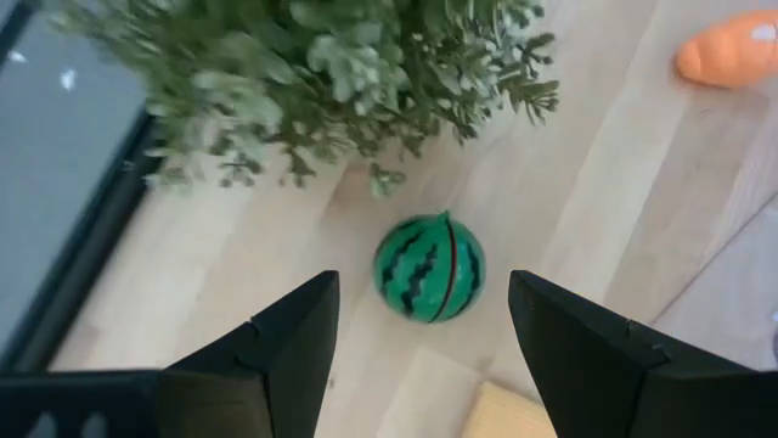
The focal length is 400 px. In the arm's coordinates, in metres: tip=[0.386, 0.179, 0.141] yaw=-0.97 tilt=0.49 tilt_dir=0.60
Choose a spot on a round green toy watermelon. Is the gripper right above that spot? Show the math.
Round green toy watermelon: pixel (428, 268)
Going straight down, the gripper lands at: (412, 285)
Gap right in the image: about 0.008 m
Gap up in the image: about 0.009 m
Image right, in the arm's axes = (cos(yaw), sin(yaw)) = (cos(-0.97), sin(-0.97)) = (0.565, -0.825)
Image up, in the arm's axes = (-sin(yaw), cos(yaw)) = (0.825, 0.565)
Move = gap right * image right + gap up * image up = 0.008 * (0.565, -0.825) + 0.009 * (0.825, 0.565) = (0.012, -0.002) m
Target = tip + move = (0.386, 0.179) + (0.012, -0.002) = (0.398, 0.177) m
Distance to move = sqrt(0.012^2 + (-0.002)^2) = 0.012 m
Lined up (within 0.02 m)? 0.012 < 0.02, so yes
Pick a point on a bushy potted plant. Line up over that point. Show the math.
Bushy potted plant: pixel (317, 78)
Going straight down, the gripper lands at: (412, 285)
Gap right in the image: about -0.032 m
Gap up in the image: about 0.063 m
Image right, in the arm's axes = (cos(yaw), sin(yaw)) = (cos(-0.97), sin(-0.97)) = (0.565, -0.825)
Image up, in the arm's axes = (-sin(yaw), cos(yaw)) = (0.825, 0.565)
Move = gap right * image right + gap up * image up = -0.032 * (0.565, -0.825) + 0.063 * (0.825, 0.565) = (0.034, 0.062) m
Target = tip + move = (0.386, 0.179) + (0.034, 0.062) = (0.420, 0.241) m
Distance to move = sqrt(0.034^2 + 0.062^2) = 0.071 m
Lined up already (within 0.02 m)? 0.071 >= 0.02, so no
